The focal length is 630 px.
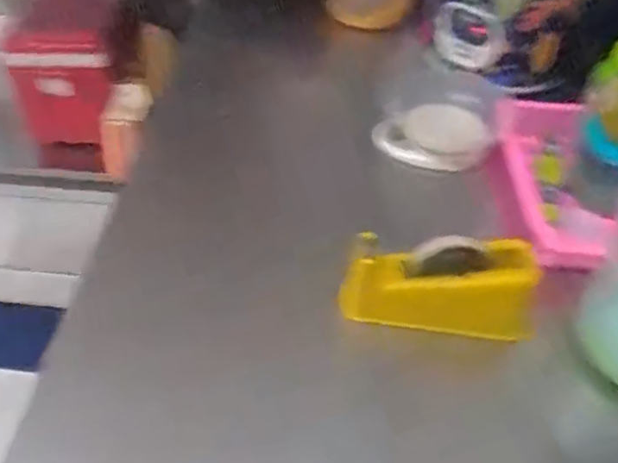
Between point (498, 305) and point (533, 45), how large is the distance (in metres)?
0.49

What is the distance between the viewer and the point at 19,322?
5.613 feet

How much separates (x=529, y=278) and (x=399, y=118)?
378 mm

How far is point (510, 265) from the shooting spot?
2.161 feet

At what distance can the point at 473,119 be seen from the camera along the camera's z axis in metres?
0.94

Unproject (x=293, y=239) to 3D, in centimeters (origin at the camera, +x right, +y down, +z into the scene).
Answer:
(-3.2, 1.4, 124.7)

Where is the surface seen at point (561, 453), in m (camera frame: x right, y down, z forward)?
(0.301, 0.265, 0.790)

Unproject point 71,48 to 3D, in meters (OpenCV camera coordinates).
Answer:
(-0.701, -0.540, 1.778)

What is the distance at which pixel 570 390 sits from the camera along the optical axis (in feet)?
2.55

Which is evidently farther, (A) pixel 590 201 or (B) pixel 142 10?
(B) pixel 142 10

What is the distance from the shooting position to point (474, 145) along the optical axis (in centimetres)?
95.3

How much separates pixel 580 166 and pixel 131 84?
4.395ft

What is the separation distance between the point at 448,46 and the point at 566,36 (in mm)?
182

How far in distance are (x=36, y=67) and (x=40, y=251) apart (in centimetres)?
54.9

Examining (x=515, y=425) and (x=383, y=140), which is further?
(x=383, y=140)

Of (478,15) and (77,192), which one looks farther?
(77,192)

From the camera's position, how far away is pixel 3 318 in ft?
5.64

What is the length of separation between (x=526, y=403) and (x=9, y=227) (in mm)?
1638

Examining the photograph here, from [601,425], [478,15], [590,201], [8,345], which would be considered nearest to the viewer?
[601,425]

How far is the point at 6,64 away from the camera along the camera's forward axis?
182.6cm

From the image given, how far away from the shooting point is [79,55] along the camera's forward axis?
1792 millimetres

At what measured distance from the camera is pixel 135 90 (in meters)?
1.82

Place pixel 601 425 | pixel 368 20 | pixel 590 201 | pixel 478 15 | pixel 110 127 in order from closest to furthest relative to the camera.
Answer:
pixel 601 425 → pixel 590 201 → pixel 478 15 → pixel 368 20 → pixel 110 127
